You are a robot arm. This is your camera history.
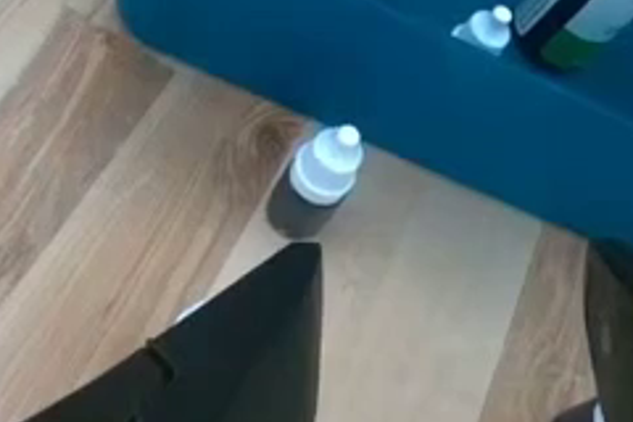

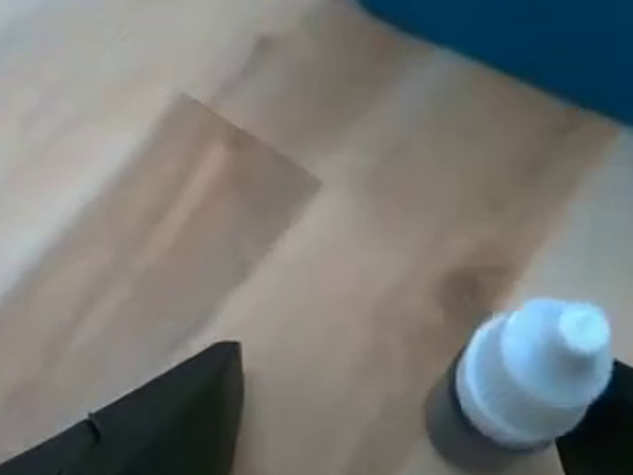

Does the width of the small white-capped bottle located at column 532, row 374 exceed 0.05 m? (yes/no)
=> no
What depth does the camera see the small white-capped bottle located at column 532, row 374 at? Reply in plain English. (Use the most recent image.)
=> The small white-capped bottle located at column 532, row 374 sits about 0.087 m away.
